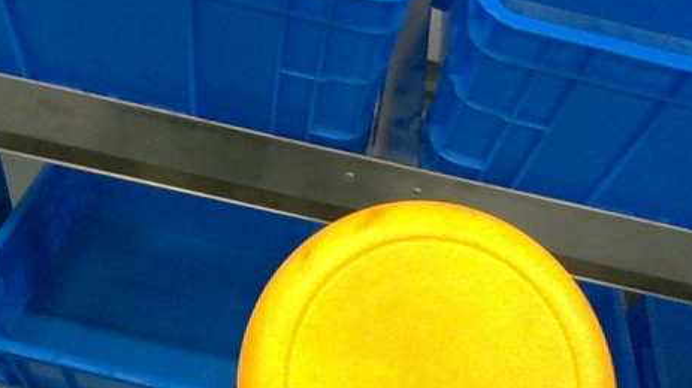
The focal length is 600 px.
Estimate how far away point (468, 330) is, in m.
0.068
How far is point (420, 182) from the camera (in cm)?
46.7
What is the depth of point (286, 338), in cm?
6.7
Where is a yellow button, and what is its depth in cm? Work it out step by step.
Pixel: (426, 363)
Edge pixels: (238, 366), (613, 366)
Span in the image = 613 - 238 = 375 px
Actual span: about 4.3 cm
Depth = focal length * actual span / span in the image = 600 * 4.3 / 375 = 6.9 cm
